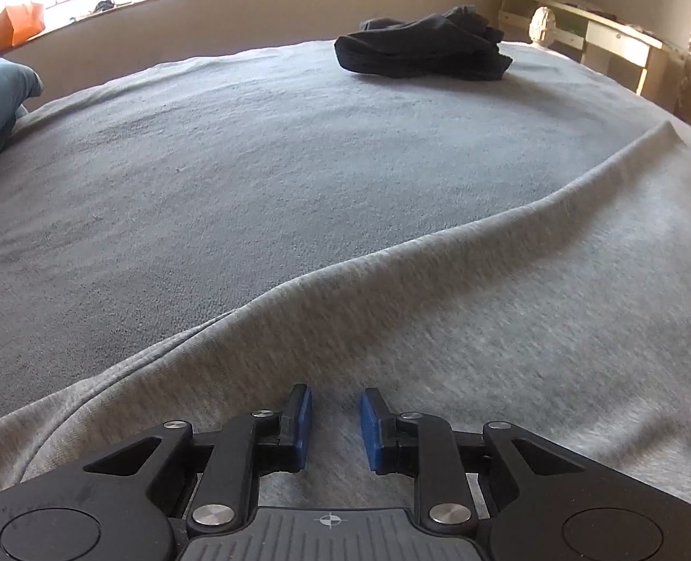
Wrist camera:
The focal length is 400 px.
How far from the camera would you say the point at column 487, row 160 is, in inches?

Somewhere near 12 in.

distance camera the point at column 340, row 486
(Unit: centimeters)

Close to 12 cm.

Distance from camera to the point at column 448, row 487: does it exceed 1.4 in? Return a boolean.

true

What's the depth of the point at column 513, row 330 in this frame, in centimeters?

That's 17 cm.

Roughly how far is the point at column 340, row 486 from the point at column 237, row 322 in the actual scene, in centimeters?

I get 7 cm.

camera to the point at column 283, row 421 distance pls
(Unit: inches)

Estimated at 4 in.

